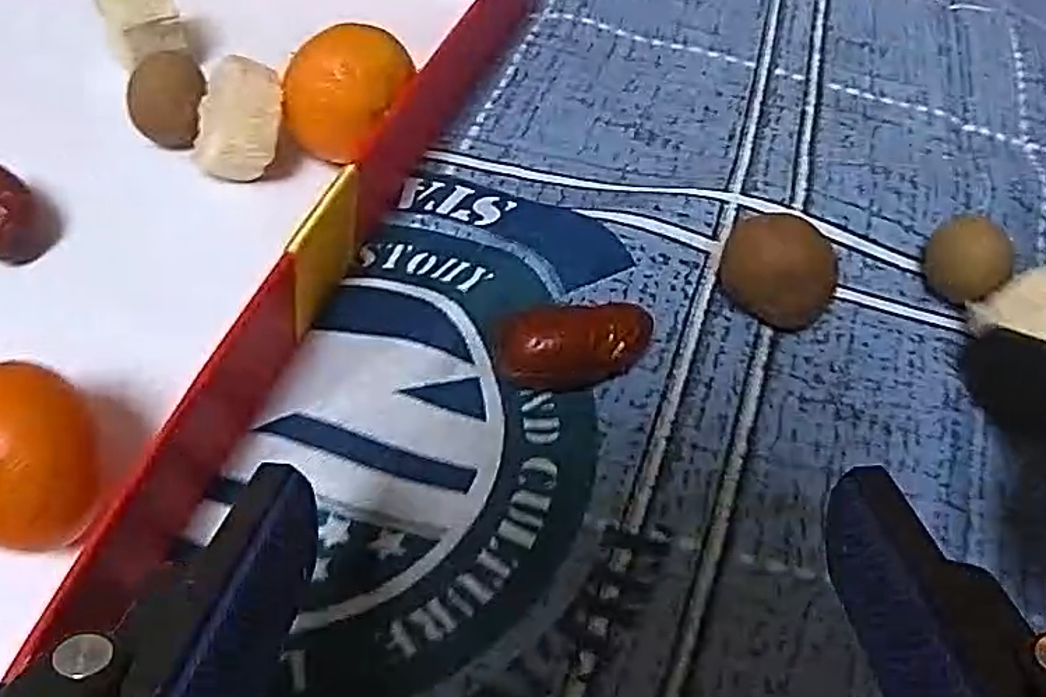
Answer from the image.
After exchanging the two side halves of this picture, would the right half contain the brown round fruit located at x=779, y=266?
no
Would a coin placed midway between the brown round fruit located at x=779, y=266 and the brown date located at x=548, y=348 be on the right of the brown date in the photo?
yes
